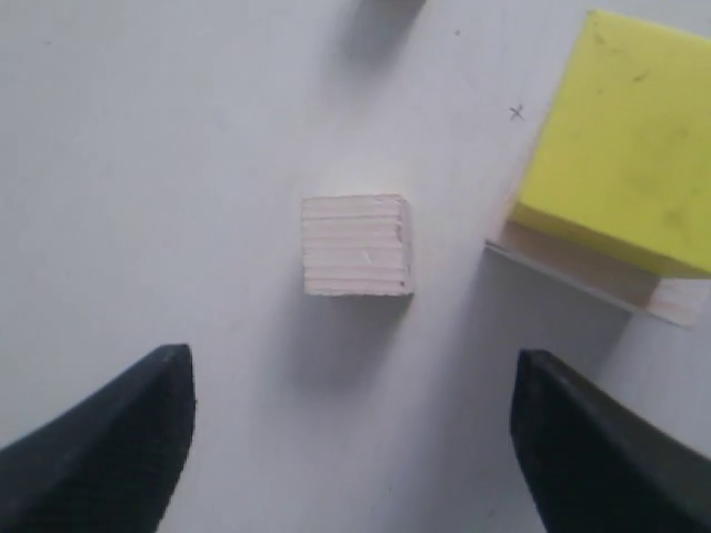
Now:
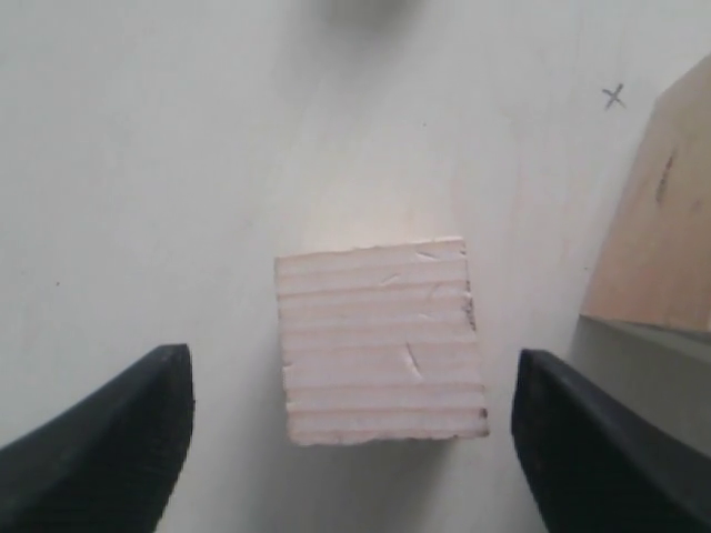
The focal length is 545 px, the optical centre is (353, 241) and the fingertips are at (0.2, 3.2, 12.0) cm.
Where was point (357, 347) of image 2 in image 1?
[341, 247]
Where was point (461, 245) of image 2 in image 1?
[398, 197]
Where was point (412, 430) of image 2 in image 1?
[365, 290]
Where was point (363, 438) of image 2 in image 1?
[341, 292]
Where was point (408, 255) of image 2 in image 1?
[370, 201]
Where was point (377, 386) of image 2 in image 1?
[349, 267]
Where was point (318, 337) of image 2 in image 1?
[321, 241]
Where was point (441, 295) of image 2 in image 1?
[385, 223]
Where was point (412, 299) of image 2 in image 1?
[371, 224]
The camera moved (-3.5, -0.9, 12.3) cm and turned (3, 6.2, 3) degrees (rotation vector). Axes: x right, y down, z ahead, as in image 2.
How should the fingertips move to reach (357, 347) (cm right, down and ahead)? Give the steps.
Match in image 1: (341, 247)
Lens distortion: small
Without the rotation = (341, 247) rotated by (-3, -6.2, -3) degrees = (283, 278)
Parallax in x = 283 − 357 = -74 px
Pixels from centre = 283 − 353 = -70 px
Depth = (focal length × move right − pixels from centre × move ahead) / parallax = (545 × (-3.5) − (-70) × 12.3) / (-74) = (-1907.5 − (-861)) / (-74) = -1046.5 / (-74) = 14.1 cm
Right of the camera = (x − centre x) × depth / focal length = (357 − 353) × 14.1 / 545 = 0.1 cm
Down from the camera = (y − centre y) × depth / focal length = (347 − 241) × 14.1 / 545 = 2.7 cm
From the fingertips = (right, down, depth) − fingertips = (0.1, 2.7, 14.1) − (0.2, 3.2, 12.0) = (-0.1, -0.5, 2.1) cm
Between the fingers? no
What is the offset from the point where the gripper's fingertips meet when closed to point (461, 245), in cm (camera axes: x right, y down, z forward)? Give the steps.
Match in image 1: (398, 197)
Lens distortion: small
Without the rotation = (398, 197) rotated by (-3, -6.2, -3) degrees = (337, 225)
Parallax in x = 337 − 461 = -124 px
Pixels from centre = 337 − 353 = -16 px
Depth = (focal length × move right − pixels from centre × move ahead) / parallax = (545 × (-3.5) − (-16) × 12.3) / (-124) = (-1907.5 − (-196.8)) / (-124) = -1710.7 / (-124) = 13.8 cm
Right of the camera = (x − centre x) × depth / focal length = (461 − 353) × 13.8 / 545 = 2.7 cm
Down from the camera = (y − centre y) × depth / focal length = (245 − 241) × 13.8 / 545 = 0.1 cm
From the fingertips = (right, down, depth) − fingertips = (2.7, 0.1, 13.8) − (0.2, 3.2, 12.0) = (2.5, -3.1, 1.8) cm
Between the fingers? no
